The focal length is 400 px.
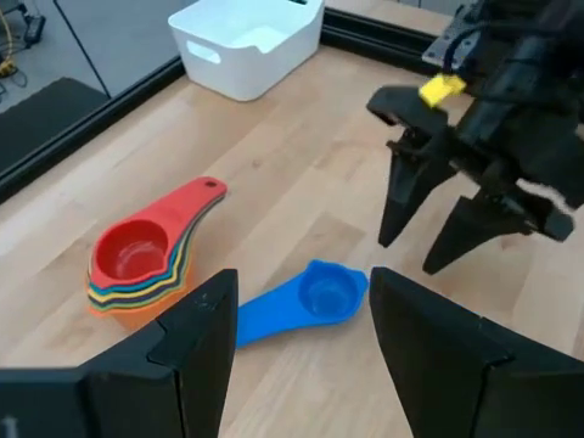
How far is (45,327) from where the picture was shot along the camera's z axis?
325 mm

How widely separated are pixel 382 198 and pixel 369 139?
93mm

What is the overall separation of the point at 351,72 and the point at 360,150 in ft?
0.523

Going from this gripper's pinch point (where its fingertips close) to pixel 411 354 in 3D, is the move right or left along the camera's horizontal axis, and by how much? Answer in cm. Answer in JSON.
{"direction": "right", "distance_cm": 2.1}

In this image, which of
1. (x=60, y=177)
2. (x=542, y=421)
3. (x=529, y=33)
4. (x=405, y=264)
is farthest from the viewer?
(x=60, y=177)

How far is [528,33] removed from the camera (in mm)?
265

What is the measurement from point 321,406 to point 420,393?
23.3cm

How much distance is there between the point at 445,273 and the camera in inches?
14.17

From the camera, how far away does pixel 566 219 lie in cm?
30.3

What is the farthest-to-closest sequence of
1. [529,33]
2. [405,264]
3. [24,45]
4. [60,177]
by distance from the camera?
[24,45] → [60,177] → [405,264] → [529,33]

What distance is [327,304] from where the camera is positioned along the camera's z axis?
0.331 meters

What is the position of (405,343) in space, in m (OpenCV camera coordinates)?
(0.024, 0.027, 0.086)

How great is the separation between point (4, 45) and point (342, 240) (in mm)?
2804

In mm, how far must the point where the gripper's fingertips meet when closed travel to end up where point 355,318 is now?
237

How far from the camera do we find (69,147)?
0.456 metres

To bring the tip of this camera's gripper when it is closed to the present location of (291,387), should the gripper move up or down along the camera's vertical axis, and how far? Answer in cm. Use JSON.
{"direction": "down", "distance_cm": 10.8}

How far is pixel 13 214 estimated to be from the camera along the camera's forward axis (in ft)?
1.320

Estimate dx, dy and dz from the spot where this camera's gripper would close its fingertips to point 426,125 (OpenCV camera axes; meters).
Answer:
(0.082, -0.080, 0.148)

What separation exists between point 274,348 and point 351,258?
0.110 meters

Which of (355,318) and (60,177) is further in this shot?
(60,177)

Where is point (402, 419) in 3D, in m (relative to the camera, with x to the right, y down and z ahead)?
(0.079, 0.144, 0.285)

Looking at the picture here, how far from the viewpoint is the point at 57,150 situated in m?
0.445

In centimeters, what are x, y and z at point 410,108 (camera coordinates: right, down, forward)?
(7.5, -7.0, 25.4)

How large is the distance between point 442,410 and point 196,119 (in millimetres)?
478

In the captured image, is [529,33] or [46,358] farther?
[46,358]

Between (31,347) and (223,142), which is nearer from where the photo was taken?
(31,347)

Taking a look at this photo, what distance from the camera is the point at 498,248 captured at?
14.81 inches
